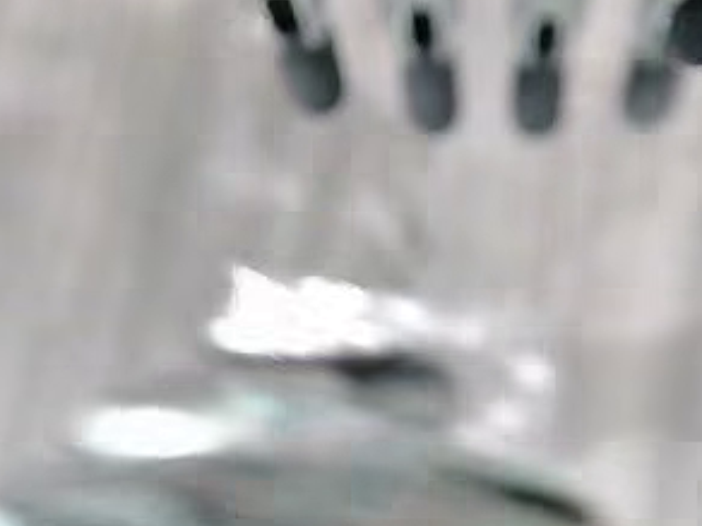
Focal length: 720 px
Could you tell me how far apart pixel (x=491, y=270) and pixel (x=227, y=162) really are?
230 mm
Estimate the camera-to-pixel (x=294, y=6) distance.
134 mm
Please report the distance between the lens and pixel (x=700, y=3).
65 mm
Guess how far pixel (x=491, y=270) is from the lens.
550 mm
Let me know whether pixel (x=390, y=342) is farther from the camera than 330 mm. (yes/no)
yes
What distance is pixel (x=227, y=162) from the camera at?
605 mm
